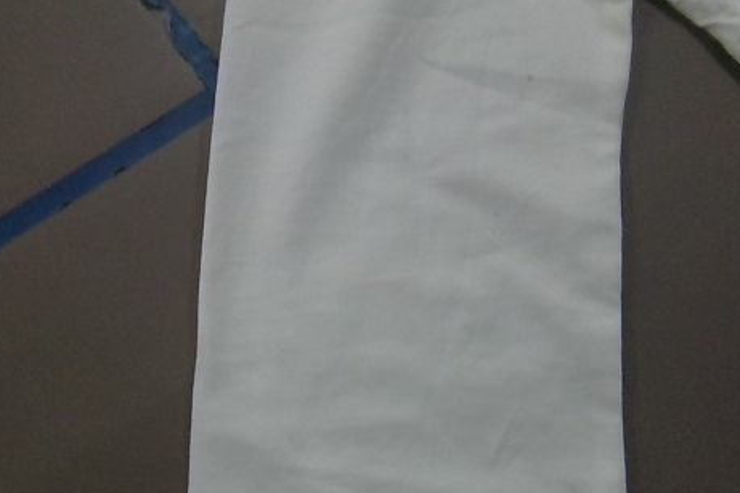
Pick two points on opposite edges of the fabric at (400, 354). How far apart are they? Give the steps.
Physical span: about 12.7 cm
Edges: (198, 354), (618, 354)
Apparent span = 618 - 198 = 420 px
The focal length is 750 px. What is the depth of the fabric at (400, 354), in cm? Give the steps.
Depth = focal length * physical span / apparent span = 750 * 12.7 / 420 = 22.7 cm
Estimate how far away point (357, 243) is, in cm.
23.6
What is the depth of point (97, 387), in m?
0.23
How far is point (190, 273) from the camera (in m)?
0.24
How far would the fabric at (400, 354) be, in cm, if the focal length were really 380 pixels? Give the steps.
Depth = focal length * physical span / apparent span = 380 * 12.7 / 420 = 11.5 cm
